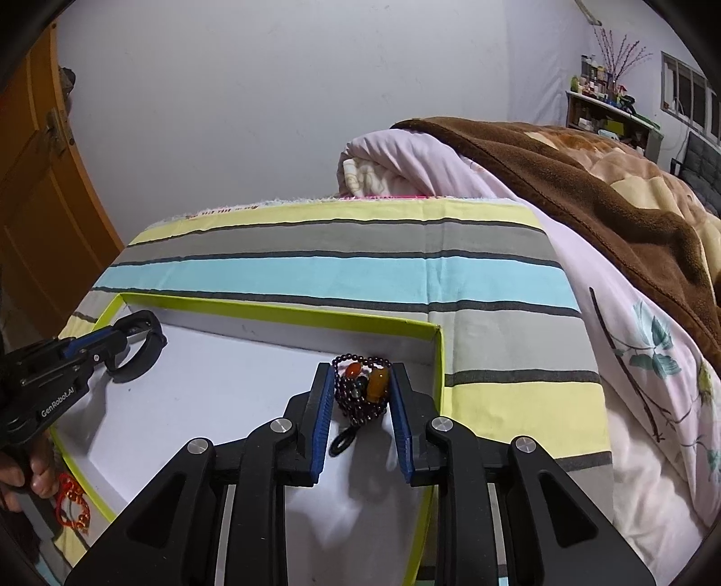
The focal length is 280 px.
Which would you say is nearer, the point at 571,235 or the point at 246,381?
the point at 246,381

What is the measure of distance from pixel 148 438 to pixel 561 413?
24.9cm

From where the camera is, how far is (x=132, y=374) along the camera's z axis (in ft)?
0.51

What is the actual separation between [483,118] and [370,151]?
3.927 ft

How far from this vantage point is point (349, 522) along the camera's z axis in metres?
0.10

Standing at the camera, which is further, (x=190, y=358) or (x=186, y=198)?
(x=186, y=198)

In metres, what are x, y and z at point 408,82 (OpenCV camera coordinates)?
(0.230, -1.006, 0.960)

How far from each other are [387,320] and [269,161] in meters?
1.17

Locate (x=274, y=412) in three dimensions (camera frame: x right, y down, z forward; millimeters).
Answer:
(-46, 60, 138)

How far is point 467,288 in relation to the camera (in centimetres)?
17.9

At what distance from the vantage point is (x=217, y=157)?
3.101ft

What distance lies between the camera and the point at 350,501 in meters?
0.10

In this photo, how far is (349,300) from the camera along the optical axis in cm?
19.1

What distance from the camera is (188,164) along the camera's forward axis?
0.91 meters

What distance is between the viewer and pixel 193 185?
3.212ft

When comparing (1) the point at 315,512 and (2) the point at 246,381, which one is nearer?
(1) the point at 315,512

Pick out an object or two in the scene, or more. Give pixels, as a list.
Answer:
- red bracelet (71,501)

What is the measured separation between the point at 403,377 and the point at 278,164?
3.956 ft
